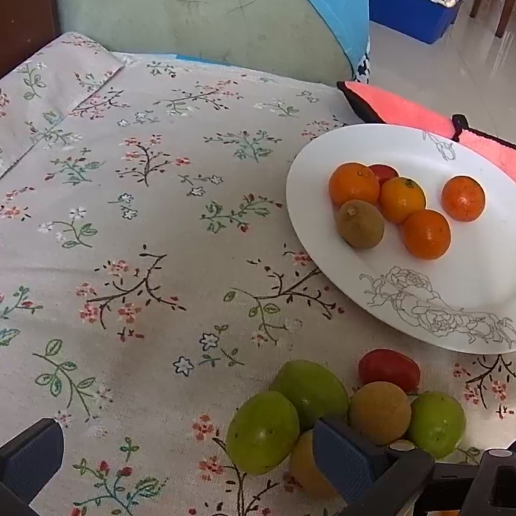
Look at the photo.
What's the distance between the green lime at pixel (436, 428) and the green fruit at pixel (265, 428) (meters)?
0.075 m
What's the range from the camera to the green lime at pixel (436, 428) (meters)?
0.167 m
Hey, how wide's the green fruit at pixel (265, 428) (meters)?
0.033 m
